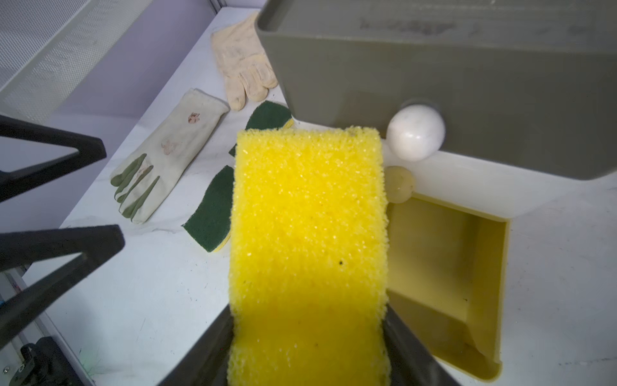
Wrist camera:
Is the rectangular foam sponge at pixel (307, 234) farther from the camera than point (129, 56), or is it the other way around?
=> point (129, 56)
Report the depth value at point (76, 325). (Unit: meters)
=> 0.334 meters
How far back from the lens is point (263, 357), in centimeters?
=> 7.7 centimeters
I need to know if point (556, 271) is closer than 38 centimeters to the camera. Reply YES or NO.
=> YES
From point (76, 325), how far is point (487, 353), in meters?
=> 0.531 meters
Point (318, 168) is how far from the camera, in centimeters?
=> 9.6 centimeters
